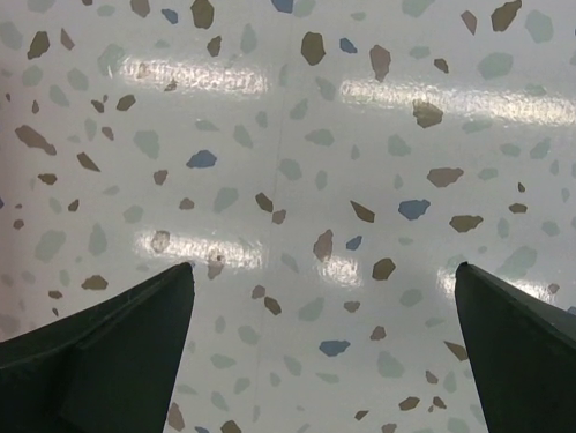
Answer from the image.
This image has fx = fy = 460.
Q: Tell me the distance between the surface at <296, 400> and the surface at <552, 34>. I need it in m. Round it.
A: 0.27m.
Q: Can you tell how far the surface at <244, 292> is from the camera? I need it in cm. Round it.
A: 30cm.
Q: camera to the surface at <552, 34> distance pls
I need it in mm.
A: 242mm.
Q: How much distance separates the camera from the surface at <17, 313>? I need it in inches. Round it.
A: 13in.
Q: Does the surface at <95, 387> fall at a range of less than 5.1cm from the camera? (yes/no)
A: No.
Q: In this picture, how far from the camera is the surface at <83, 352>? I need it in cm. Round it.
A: 9cm.
